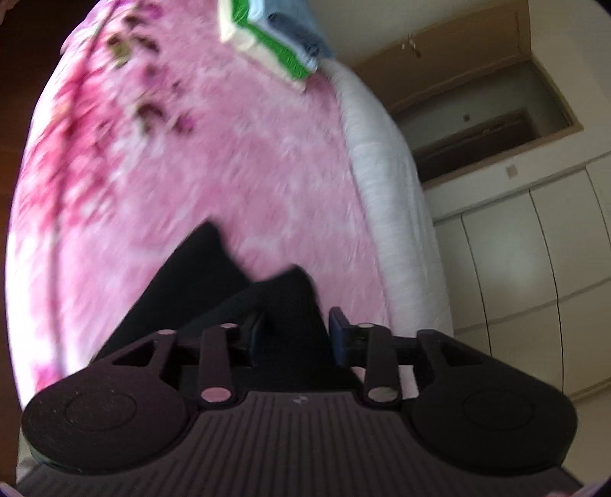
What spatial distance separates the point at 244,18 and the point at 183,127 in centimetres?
33.6

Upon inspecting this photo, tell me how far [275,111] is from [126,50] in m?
0.385

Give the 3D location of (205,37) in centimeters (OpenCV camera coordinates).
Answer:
(-19.6, -43.9, 45.4)

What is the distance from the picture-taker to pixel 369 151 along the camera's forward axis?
0.857m

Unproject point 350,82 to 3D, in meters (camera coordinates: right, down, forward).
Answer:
(0.191, -0.623, 0.935)

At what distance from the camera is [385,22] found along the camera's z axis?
1.397 m

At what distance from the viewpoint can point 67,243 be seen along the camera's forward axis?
8.31 inches

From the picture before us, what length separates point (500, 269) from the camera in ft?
5.603

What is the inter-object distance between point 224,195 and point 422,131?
9.031 ft

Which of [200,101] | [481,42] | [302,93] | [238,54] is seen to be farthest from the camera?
[481,42]

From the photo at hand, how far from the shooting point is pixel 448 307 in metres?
1.086

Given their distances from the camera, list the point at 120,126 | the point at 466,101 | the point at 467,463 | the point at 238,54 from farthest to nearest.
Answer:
the point at 466,101 > the point at 238,54 > the point at 120,126 > the point at 467,463

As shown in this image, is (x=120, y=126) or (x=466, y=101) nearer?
(x=120, y=126)

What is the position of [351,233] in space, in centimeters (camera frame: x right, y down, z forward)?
(14.0, -4.1, 75.8)

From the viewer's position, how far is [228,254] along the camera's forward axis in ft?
1.227

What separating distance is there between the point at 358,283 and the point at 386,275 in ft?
0.440

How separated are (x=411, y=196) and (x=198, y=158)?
2.743 ft

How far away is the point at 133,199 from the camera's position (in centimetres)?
28.4

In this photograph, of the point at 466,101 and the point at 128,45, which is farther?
the point at 466,101

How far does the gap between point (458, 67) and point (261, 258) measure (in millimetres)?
2208

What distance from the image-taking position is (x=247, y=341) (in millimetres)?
98

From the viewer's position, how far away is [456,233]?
1946 mm
